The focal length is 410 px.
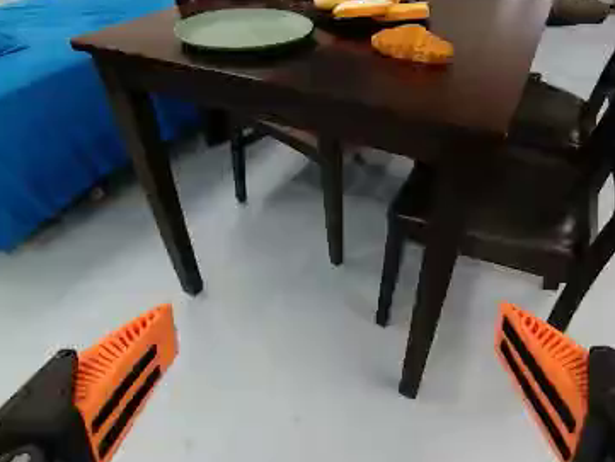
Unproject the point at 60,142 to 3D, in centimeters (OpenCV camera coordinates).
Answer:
(-77.1, -27.8, 131.3)

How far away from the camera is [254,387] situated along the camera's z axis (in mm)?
1002

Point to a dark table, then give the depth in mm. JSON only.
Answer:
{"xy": [300, 98], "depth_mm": 591}

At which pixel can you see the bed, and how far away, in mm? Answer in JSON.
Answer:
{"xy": [28, 91], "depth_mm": 1171}

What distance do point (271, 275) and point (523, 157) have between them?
0.792 meters

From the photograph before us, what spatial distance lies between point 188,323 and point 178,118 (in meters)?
0.945

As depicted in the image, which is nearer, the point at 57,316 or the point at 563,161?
the point at 563,161

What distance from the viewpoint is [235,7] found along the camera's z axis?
912 millimetres

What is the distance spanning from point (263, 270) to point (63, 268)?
63.2 cm

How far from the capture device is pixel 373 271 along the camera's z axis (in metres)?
1.269

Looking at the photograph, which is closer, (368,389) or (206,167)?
(368,389)

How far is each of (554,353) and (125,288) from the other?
51.19 inches

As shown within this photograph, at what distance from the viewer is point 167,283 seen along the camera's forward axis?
4.169 ft

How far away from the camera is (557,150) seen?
102.0 centimetres

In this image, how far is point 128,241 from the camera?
1417 mm

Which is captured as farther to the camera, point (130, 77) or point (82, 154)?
point (82, 154)

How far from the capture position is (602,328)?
107.1 centimetres

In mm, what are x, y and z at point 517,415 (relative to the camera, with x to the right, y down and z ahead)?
(489, 429, 912)

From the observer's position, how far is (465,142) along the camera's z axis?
19.80 inches
